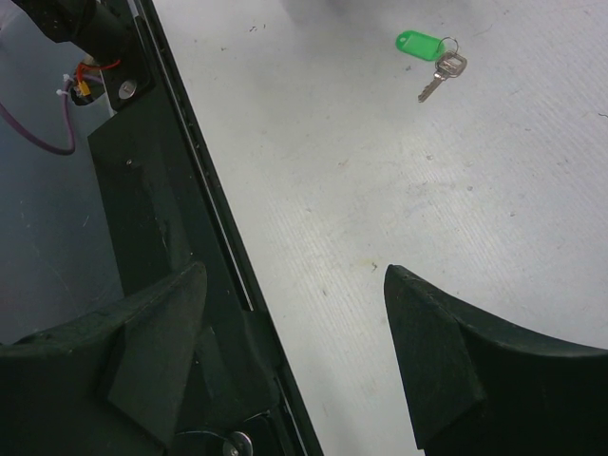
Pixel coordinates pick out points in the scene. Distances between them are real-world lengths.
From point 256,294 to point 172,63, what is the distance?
1.074ft

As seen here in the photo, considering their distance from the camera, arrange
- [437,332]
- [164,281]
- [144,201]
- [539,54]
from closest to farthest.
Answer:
[437,332]
[164,281]
[539,54]
[144,201]

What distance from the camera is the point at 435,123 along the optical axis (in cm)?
33.0

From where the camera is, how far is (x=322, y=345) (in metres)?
0.32

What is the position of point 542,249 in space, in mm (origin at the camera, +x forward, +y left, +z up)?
(277, -180, -17)

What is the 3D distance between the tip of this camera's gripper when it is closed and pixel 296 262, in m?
0.20

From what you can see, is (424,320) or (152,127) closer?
(424,320)

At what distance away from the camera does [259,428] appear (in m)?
0.31

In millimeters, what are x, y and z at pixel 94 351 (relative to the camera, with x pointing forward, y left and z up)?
(69, 39, -23)

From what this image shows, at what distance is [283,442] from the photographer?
0.32 meters

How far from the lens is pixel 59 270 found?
0.47m

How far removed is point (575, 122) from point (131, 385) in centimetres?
34.4

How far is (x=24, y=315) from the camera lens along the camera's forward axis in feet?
1.57

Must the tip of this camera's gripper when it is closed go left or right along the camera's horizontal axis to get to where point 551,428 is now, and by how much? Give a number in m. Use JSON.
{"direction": "right", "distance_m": 0.041}

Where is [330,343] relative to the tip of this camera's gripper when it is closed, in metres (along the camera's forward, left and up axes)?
(0.172, -0.027, -0.082)

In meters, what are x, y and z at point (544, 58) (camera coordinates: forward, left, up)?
(0.307, -0.202, 0.140)

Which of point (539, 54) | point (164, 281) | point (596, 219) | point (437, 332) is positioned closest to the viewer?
point (437, 332)

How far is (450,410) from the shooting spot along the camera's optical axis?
0.09 metres

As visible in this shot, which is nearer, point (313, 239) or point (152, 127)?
point (313, 239)

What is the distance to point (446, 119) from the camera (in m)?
0.33

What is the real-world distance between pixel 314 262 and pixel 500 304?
154mm

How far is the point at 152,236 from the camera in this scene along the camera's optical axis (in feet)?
1.39

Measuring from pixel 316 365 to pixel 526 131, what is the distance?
260 millimetres

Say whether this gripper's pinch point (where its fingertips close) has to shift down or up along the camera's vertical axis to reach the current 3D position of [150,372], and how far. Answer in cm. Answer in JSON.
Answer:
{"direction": "down", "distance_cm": 1.8}

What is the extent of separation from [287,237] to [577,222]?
0.768 feet

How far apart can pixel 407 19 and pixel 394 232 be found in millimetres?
214

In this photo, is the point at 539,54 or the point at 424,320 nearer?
the point at 424,320
